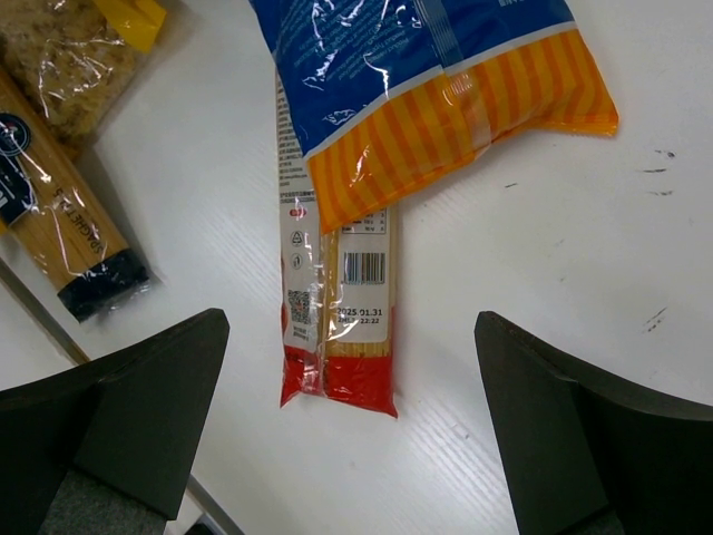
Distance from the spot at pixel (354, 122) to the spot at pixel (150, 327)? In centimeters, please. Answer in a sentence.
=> A straight line from the spot at pixel (150, 327) to the spot at pixel (354, 122) would be 25.1 cm long.
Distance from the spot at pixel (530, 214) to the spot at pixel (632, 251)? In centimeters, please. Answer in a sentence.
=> A straight line from the spot at pixel (632, 251) to the spot at pixel (530, 214) would be 6.2 cm long.
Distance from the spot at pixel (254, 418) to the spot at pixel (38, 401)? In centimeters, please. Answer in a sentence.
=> A straight line from the spot at pixel (38, 401) to the spot at pixel (254, 418) would be 29.1 cm long.
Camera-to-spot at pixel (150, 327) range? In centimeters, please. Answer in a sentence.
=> The camera sees the spot at pixel (150, 327) at a depth of 36.6 cm.
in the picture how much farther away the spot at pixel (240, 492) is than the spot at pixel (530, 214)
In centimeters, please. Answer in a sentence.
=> With the spot at pixel (530, 214) set to zero depth, the spot at pixel (240, 492) sits at 8.1 cm.
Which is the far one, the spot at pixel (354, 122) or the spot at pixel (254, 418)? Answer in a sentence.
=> Measured from the camera, the farther of the spot at pixel (354, 122) and the spot at pixel (254, 418) is the spot at pixel (254, 418).
